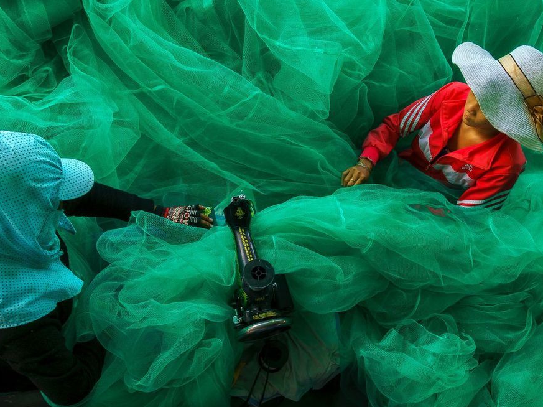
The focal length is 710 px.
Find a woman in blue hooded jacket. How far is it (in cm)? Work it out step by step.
Location: (23, 257)
Edges: (18, 133), (28, 389)
Apparent size = sqrt((28 - 18)^2 + (389 - 133)^2) = 256 px
Physical size ≈ 61.7 cm
Distance from the camera = focal length * physical size / apparent size = 710 * 61.7 / 256 = 171.1 cm
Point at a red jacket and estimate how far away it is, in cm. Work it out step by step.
Location: (434, 155)
Edges: (388, 117), (514, 182)
Apparent size = sqrt((514 - 388)^2 + (182 - 117)^2) = 142 px
Physical size ≈ 44.7 cm
Distance from the camera = focal length * physical size / apparent size = 710 * 44.7 / 142 = 223.5 cm
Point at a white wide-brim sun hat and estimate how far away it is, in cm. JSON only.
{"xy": [510, 88], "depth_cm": 203.0}
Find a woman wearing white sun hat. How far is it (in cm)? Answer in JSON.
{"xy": [473, 124], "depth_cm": 214.2}
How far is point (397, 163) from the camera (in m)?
2.456
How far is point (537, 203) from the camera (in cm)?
219.6
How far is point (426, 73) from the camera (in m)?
2.339
